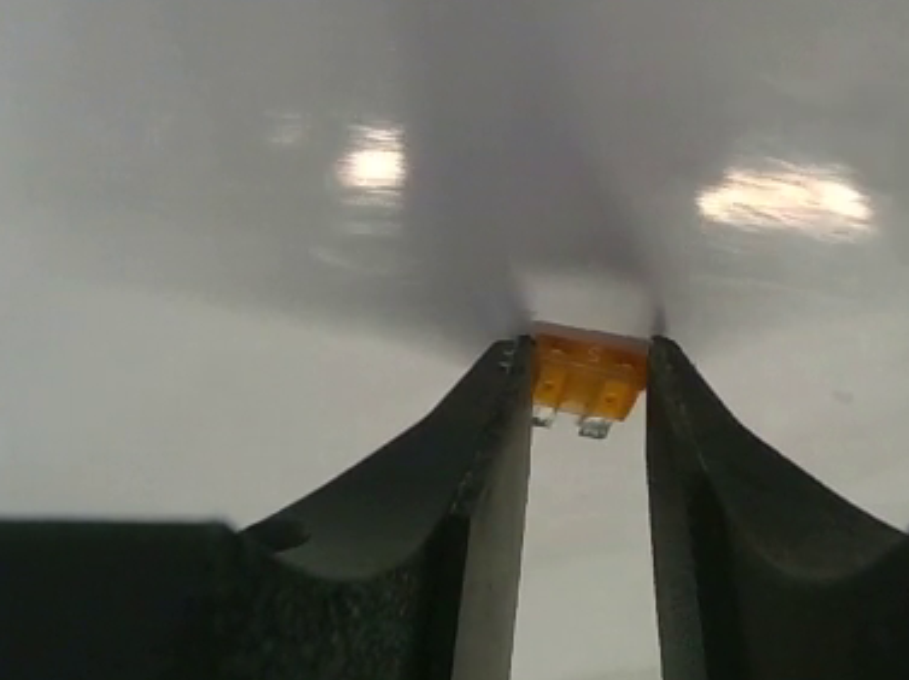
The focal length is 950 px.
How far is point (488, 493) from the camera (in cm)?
10.9
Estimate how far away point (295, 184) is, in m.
0.133
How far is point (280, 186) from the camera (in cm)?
13.3
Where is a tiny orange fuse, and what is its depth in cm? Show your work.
Pixel: (591, 377)
Edge pixels: (578, 423), (594, 330)
Size in the image = √((594 − 578)² + (423 − 330)²) = 94 px
Real size ≈ 1.6 cm
Distance from the camera = focal length × real size / size in the image = 950 × 1.6 / 94 = 16.2 cm
